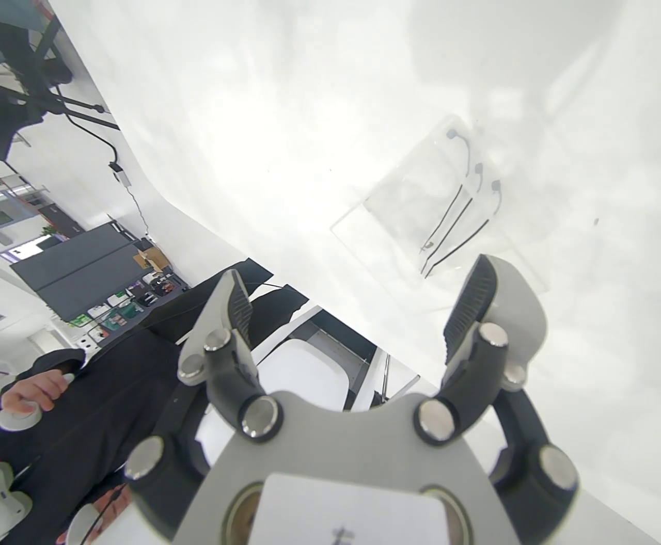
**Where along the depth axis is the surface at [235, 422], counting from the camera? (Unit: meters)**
I'd estimate 0.062 meters.

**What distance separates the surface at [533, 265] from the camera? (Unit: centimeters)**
The depth is 14.5 centimeters.

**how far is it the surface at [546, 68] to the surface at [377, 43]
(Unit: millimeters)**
~78 millimeters

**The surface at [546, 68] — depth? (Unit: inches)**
Somewhere near 3.7 inches.

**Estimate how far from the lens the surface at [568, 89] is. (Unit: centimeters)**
Estimated at 9.5 centimeters.

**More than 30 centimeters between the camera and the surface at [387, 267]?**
No

